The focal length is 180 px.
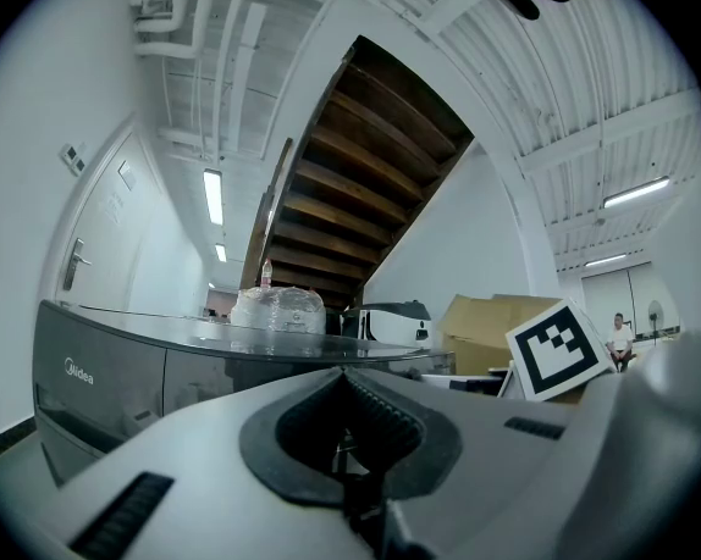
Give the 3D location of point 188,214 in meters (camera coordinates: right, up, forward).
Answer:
(-2.477, 1.028, 2.161)

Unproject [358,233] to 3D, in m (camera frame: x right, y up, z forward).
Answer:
(0.079, 0.451, 1.754)

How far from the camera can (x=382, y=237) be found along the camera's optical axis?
1854mm

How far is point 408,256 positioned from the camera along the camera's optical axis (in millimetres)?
1834

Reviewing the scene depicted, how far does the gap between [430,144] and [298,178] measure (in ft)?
3.722

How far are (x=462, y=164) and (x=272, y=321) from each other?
2.033 meters

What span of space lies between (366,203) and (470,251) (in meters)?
0.938

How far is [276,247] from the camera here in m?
1.676

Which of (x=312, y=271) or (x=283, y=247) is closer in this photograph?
(x=283, y=247)

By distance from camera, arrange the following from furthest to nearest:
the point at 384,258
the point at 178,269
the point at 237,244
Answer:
1. the point at 237,244
2. the point at 178,269
3. the point at 384,258

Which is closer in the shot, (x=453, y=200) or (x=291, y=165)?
(x=291, y=165)

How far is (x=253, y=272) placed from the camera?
64.43 inches

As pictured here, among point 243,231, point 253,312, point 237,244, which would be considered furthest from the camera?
point 237,244

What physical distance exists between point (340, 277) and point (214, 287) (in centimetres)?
338.0

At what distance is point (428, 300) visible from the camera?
159.0 centimetres

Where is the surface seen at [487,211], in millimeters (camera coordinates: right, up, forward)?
(1090, 537, 1230)

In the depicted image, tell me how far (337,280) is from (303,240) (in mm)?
791

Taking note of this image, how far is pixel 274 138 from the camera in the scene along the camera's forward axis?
49.73 inches

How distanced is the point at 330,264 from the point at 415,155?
4.322 ft

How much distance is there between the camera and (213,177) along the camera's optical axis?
1488 millimetres

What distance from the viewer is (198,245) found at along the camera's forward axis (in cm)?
291.6

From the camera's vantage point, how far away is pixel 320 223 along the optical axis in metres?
1.651

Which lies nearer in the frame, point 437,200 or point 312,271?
point 437,200
